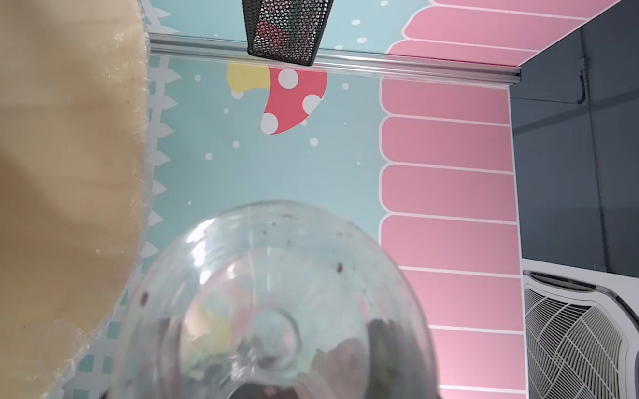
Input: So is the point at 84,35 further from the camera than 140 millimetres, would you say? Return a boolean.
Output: True
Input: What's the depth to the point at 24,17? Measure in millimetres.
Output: 170
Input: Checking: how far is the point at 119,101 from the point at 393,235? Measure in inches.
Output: 24.5
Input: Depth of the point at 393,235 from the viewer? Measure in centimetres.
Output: 74.2
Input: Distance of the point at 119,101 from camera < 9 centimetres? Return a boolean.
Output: False
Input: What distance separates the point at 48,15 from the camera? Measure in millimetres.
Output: 173
